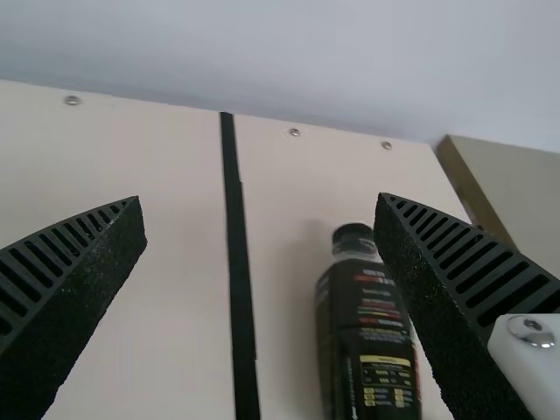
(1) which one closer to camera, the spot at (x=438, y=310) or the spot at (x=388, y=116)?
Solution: spot at (x=438, y=310)
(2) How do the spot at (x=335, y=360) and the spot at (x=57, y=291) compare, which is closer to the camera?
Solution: spot at (x=57, y=291)
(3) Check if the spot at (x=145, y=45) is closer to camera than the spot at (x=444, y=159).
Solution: Yes.
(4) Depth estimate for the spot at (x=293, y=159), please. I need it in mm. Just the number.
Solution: 411
